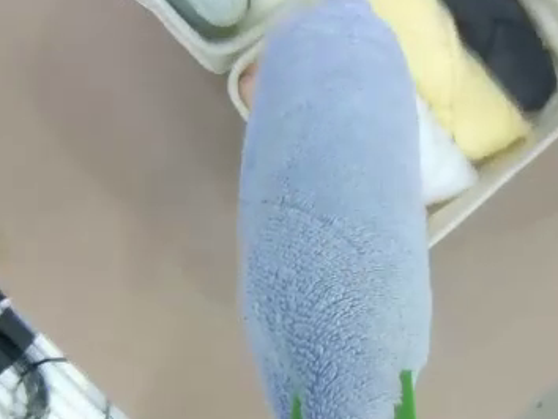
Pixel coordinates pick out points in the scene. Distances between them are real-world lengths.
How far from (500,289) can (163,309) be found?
1.274 feet

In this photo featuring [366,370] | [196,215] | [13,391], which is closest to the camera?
[366,370]

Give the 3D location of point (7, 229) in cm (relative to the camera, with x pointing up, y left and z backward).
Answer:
(-1.7, 29.2, -56.8)

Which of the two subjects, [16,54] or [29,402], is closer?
[16,54]

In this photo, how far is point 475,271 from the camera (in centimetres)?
62.9

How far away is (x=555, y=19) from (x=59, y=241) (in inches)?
21.19

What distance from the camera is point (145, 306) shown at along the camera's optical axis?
0.60 metres

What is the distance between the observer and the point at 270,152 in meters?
0.18

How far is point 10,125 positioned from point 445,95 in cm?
43.5

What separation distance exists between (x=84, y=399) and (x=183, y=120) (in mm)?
448

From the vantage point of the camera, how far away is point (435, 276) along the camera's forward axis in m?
0.62

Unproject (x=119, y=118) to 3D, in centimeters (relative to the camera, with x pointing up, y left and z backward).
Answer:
(9.2, 16.2, -56.0)

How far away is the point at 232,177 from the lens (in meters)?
0.58

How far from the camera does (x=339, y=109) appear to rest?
178mm

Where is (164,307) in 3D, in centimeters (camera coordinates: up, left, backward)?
(-10.4, 12.4, -60.1)

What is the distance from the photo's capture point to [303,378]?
0.427 feet

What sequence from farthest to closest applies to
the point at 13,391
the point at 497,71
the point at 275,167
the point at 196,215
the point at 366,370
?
the point at 13,391
the point at 196,215
the point at 497,71
the point at 275,167
the point at 366,370

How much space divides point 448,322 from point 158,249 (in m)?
0.34

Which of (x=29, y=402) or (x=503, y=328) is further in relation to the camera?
(x=29, y=402)

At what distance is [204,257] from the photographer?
59.5 cm

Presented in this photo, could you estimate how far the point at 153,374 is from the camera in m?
0.61

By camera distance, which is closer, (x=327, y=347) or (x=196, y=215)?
(x=327, y=347)

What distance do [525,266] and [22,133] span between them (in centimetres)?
58.4
